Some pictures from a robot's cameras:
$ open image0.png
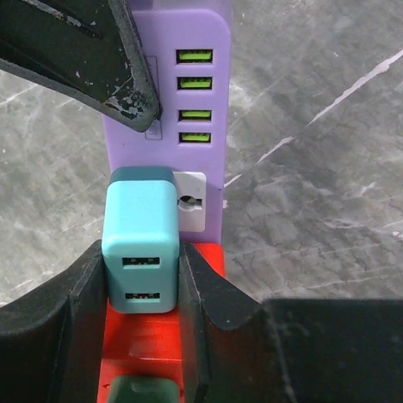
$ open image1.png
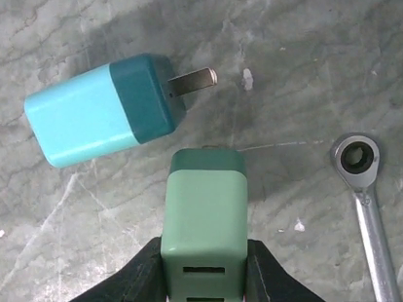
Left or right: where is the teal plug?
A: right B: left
B: left
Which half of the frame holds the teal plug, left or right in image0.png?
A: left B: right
A: left
